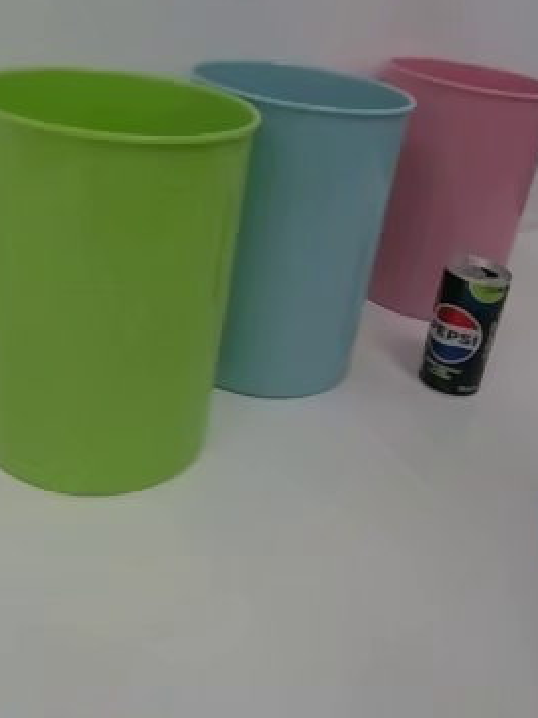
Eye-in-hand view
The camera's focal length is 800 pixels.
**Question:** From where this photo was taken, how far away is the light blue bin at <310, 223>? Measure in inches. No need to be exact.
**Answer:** 20 inches.

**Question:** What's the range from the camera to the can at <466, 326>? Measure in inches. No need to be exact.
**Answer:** 23 inches.

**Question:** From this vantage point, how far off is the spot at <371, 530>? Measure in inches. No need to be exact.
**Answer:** 18 inches.

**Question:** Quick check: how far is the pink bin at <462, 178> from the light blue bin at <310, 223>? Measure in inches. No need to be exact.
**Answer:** 8 inches.

